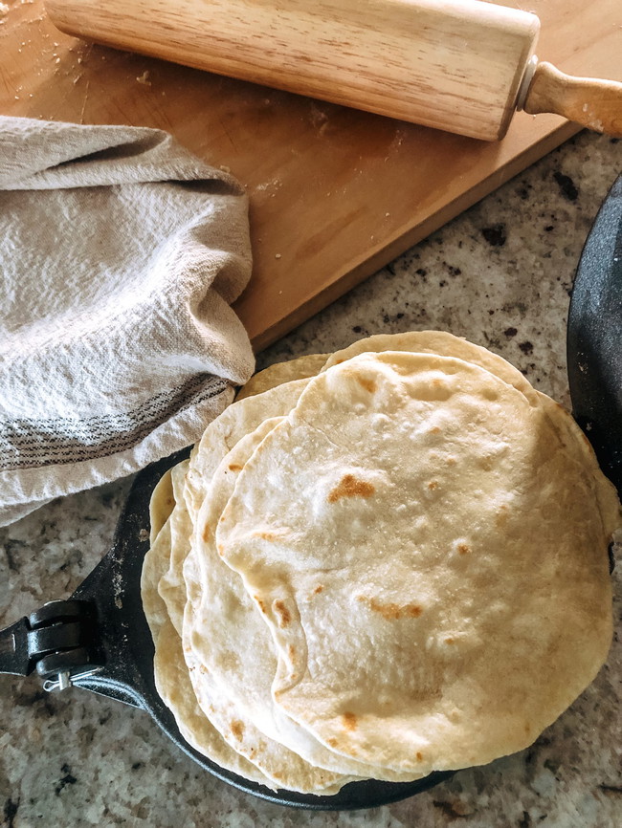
**Question:** For the flour tortilla near [423, 561] and the rolling pin handle near [576, 98], which is farther from the camera?
**Answer:** The rolling pin handle, by depth.

**Question:** What distance separates point [258, 221] from the camera, in millimeters? Roughly is fine.
**Answer:** Estimated at 575 millimeters.

**Question:** Which of these two is further from the camera: point [452, 193], point [514, 641]?
**Answer:** It would be point [452, 193].

